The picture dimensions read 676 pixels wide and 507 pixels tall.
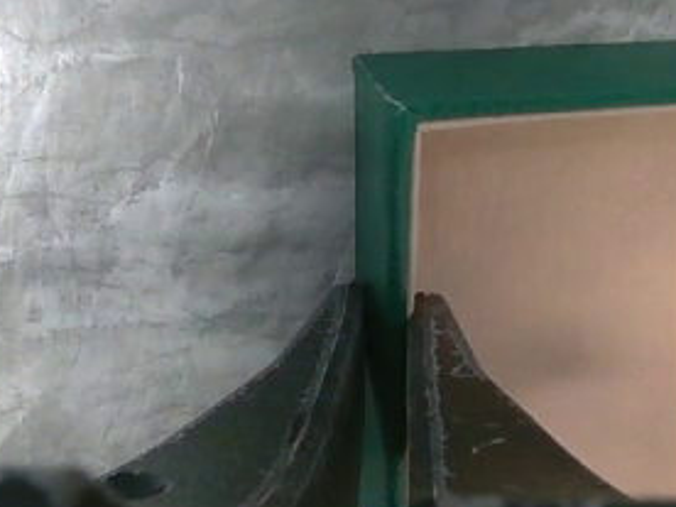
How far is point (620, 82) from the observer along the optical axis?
0.420ft

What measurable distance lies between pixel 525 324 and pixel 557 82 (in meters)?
0.046

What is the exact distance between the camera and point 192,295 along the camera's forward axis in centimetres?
15.0

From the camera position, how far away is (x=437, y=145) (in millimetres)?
143

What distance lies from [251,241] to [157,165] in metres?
0.018

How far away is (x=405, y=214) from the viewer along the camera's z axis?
126mm

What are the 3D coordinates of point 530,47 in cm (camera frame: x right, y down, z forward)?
(2.9, -3.1, 14.3)

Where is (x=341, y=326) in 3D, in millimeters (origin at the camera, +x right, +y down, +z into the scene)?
(1, 9, 125)

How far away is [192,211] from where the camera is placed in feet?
0.475

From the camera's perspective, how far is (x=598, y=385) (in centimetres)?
16.5

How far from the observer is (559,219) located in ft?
0.495

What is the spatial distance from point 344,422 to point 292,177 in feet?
0.157

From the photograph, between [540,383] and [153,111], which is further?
[540,383]

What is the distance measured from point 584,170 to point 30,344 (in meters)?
0.088

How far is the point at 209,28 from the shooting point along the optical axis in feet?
0.439

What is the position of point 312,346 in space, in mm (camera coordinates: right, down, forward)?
(-3, 11, 117)

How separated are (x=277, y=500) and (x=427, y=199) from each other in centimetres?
8.0

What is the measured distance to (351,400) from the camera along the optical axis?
11.9cm

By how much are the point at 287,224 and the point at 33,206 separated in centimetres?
3.6
